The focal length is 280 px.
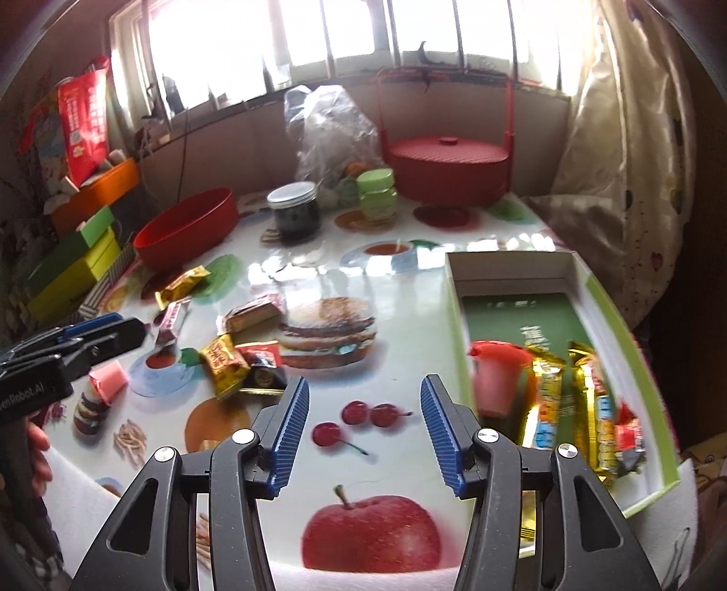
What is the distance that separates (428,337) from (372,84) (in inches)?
21.12

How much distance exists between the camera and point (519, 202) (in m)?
0.396

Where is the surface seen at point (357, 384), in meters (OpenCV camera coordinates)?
(-0.004, 0.056, 0.205)

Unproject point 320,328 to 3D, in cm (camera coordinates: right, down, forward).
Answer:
(-3.8, 1.7, 25.1)

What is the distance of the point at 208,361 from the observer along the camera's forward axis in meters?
0.214

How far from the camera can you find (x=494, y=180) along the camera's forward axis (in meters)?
0.373

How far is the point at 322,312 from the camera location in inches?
10.44

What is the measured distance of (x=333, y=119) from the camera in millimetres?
375

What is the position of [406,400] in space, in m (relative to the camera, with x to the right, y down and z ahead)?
(0.031, 0.065, 0.191)

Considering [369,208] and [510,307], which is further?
[369,208]

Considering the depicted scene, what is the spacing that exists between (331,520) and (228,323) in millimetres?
197

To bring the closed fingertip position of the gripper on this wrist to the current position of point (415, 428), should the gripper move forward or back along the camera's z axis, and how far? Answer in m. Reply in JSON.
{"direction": "forward", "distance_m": 0.045}

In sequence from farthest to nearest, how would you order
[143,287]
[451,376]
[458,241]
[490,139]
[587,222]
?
[490,139] → [587,222] → [143,287] → [458,241] → [451,376]

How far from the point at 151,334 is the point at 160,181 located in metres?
0.517

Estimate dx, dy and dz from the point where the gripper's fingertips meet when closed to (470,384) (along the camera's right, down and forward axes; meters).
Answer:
(0.062, 0.008, 0.022)

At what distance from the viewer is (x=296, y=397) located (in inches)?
4.09

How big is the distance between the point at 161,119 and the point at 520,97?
0.879 meters

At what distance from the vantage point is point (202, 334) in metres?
0.264

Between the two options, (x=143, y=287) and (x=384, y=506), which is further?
(x=143, y=287)

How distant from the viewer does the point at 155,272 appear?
0.385 meters

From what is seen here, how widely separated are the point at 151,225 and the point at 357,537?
62.5 centimetres

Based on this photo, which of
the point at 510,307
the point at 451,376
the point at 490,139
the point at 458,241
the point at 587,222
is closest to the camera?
the point at 451,376

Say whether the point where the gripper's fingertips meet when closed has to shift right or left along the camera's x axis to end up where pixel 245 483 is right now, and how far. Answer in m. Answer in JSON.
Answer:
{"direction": "left", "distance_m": 0.033}

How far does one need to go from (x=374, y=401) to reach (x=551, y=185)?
28.35 inches

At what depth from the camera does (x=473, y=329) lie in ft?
0.735

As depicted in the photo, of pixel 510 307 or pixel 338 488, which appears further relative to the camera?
pixel 510 307

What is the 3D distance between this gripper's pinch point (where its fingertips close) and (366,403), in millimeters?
71
